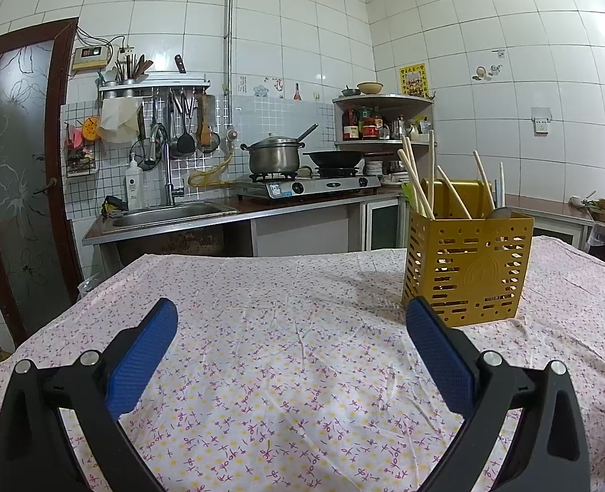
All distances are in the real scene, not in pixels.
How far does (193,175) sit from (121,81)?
2.075 ft

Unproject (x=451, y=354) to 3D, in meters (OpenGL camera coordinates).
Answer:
(0.046, -0.034, -0.073)

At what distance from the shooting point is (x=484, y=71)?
4.125 feet

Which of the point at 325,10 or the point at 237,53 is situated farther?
the point at 325,10

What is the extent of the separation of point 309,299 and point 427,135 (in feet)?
5.878

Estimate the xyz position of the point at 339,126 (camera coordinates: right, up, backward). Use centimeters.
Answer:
(27.8, 85.7, -186.6)

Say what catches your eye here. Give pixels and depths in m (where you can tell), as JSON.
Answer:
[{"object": "cloth-covered table", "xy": [290, 296], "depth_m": 0.375}, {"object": "sink", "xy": [169, 213]}, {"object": "gas stove", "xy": [308, 186], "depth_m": 1.204}, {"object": "dark door", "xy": [21, 161]}]

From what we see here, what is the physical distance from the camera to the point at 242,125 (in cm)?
145.7

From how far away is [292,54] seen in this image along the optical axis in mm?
1522

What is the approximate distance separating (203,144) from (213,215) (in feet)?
1.840

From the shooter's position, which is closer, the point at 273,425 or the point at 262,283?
the point at 273,425

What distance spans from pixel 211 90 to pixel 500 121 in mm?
1785

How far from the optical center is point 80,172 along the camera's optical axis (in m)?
0.882

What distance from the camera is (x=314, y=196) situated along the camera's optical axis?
4.104ft

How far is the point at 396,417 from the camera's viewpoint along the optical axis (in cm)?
17.7

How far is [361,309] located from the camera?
0.339 m

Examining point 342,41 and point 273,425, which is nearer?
point 273,425

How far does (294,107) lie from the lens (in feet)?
5.355
